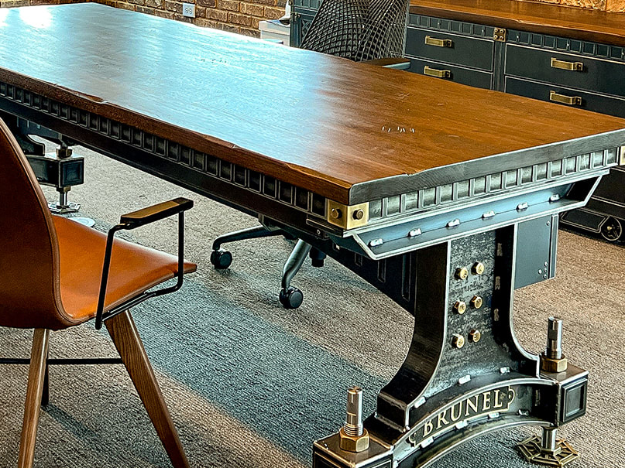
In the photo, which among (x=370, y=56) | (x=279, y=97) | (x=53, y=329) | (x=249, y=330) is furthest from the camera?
(x=370, y=56)

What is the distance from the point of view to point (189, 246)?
4571mm

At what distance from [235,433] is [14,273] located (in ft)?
2.79

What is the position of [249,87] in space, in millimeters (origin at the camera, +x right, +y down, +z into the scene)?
(-161, -377, 3262)

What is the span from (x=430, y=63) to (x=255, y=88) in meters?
2.15

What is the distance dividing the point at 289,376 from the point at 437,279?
2.93ft

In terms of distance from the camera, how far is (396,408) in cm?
268

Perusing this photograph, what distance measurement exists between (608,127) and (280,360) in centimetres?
120

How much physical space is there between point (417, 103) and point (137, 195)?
2333mm

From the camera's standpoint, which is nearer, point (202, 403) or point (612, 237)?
point (202, 403)

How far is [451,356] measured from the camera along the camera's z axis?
275 centimetres

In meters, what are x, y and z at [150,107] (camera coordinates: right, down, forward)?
(-0.37, -0.29, 2.92)

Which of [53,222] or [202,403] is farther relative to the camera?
[202,403]

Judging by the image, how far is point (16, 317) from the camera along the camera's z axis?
99.9 inches

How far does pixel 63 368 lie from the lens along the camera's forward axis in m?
3.45

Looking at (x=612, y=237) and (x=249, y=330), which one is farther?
(x=612, y=237)

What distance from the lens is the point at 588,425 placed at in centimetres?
320

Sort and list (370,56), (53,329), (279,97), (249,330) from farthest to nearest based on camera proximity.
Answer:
(370,56) → (249,330) → (279,97) → (53,329)

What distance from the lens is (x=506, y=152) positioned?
2.53 m

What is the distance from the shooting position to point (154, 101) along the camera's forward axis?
299 centimetres

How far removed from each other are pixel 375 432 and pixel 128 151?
89 centimetres

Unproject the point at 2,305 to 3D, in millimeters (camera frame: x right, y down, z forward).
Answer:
(-614, 141, 2517)

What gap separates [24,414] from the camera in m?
2.73
